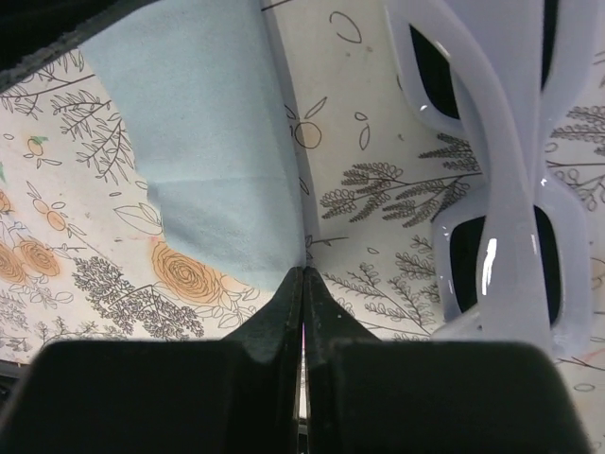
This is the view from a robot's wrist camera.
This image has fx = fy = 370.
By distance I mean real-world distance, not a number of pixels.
The vector from pixel [159, 113] to pixel [351, 115] has a length of 7.2 cm.
The vector from pixel [252, 207] to pixel [94, 274] has a length of 12.2 cm.
The vector from pixel [353, 90] to pixel [110, 37] has a length of 8.5 cm.
From where the picture was taken, pixel [353, 90] is about 11.0 cm away.
